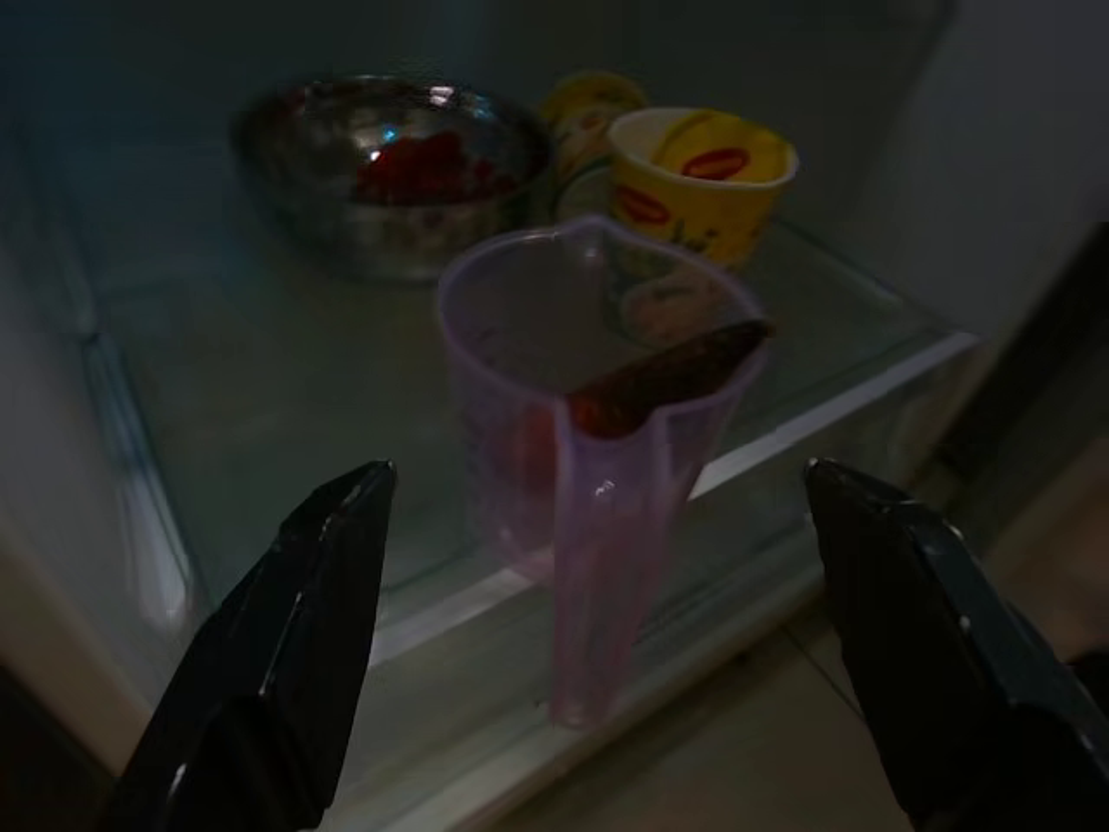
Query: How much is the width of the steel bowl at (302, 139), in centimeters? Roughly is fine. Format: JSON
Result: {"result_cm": 17}
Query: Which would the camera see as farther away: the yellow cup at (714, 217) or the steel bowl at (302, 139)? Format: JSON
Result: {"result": "steel bowl"}
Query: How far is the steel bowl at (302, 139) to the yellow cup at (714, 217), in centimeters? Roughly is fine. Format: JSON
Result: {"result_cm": 24}
